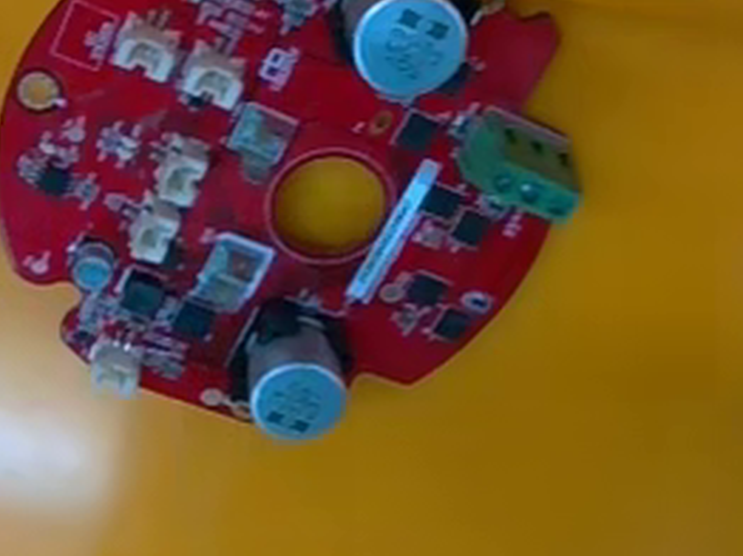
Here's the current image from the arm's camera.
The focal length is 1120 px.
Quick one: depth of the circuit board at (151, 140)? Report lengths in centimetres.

17 cm from the camera.

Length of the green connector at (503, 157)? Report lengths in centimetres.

2 cm.

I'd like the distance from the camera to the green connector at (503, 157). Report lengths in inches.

Estimated at 7 in.

